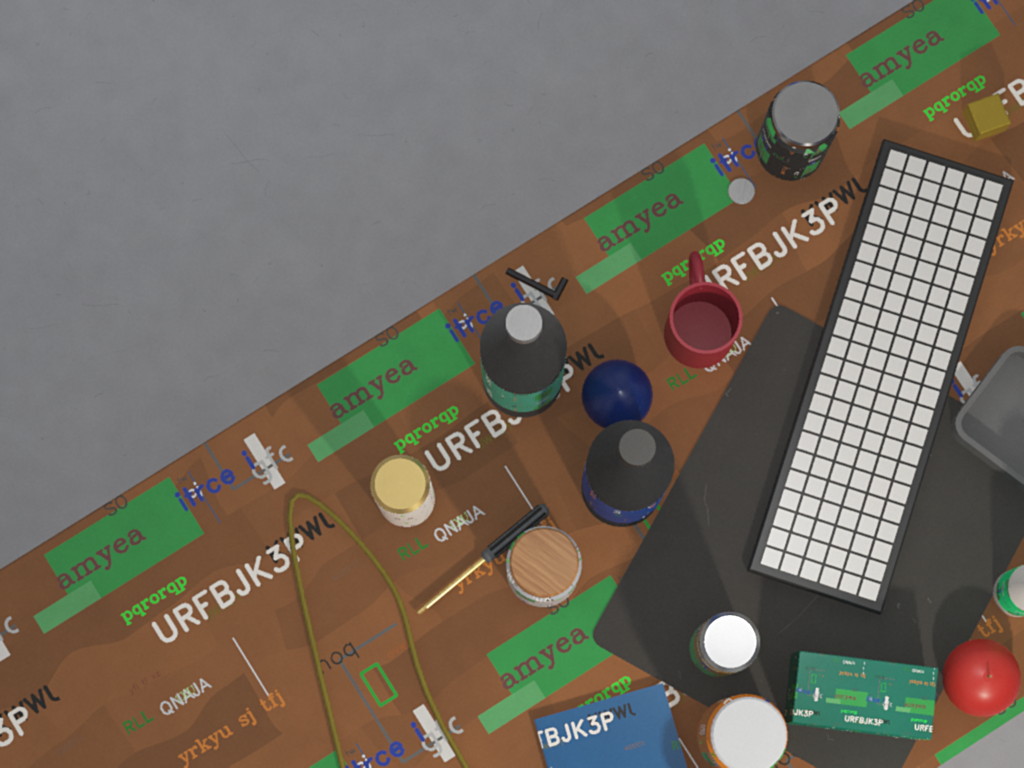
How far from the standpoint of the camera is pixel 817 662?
2.203 m

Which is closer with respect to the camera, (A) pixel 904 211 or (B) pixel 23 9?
(A) pixel 904 211

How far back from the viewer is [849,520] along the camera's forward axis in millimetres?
2277

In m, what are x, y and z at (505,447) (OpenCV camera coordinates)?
(-0.006, 0.060, 2.306)

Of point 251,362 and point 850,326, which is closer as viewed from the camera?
point 850,326

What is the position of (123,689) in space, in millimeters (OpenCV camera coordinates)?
(-361, 284, 2272)

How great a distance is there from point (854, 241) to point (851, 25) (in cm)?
75.1

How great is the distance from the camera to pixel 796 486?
2.282m

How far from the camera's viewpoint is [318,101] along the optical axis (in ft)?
9.795

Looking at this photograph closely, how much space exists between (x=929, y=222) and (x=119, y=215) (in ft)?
3.557

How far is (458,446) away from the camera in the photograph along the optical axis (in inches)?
90.79

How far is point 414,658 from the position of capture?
2.271 meters

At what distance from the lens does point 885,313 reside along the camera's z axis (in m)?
2.306

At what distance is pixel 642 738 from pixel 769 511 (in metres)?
0.241

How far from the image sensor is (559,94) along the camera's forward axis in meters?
2.987

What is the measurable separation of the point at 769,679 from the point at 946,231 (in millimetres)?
456

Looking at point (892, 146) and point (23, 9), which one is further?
point (23, 9)
